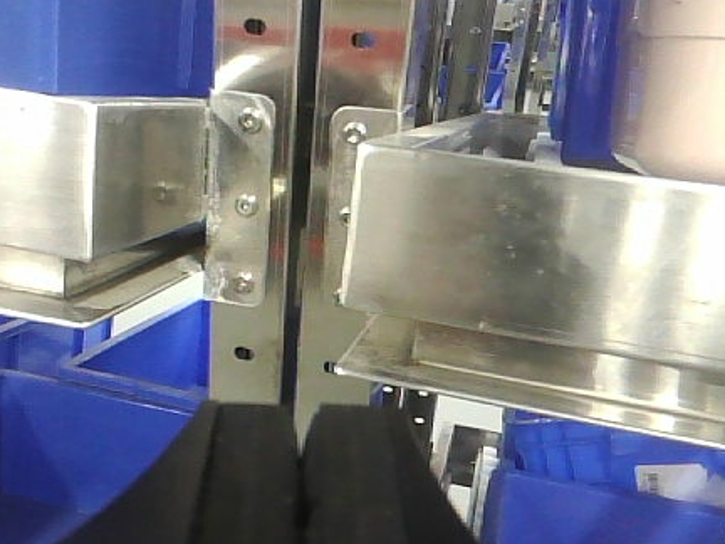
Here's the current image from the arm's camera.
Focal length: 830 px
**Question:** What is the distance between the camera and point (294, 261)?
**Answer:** 48.0 cm from the camera.

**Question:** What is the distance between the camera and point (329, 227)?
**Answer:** 46.3 cm from the camera.

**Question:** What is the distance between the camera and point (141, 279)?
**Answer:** 44.3 cm from the camera.

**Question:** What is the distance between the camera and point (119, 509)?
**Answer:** 8.3 cm from the camera.

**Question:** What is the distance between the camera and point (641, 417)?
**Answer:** 33.1 cm from the camera.

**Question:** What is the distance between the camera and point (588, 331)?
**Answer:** 33.4 cm from the camera.

